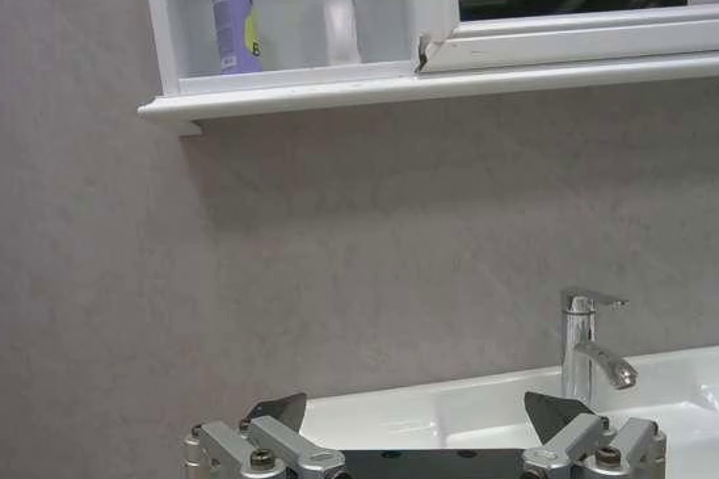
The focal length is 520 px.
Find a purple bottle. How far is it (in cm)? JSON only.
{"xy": [238, 42], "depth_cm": 55.3}
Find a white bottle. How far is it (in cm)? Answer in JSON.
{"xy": [337, 33], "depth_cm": 56.5}
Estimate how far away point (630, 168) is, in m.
0.704
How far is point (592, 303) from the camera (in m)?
0.622
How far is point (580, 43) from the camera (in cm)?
56.4
